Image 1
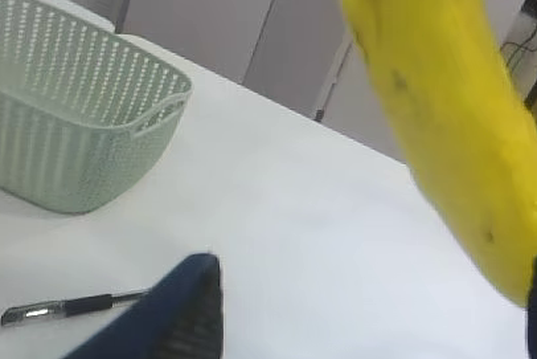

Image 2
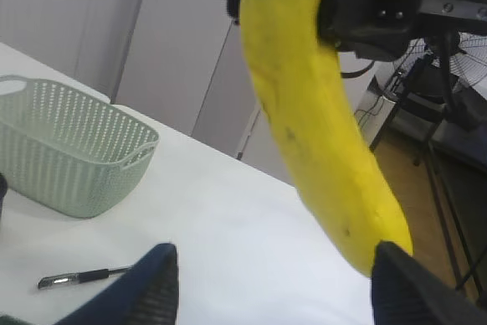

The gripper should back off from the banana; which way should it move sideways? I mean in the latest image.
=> left
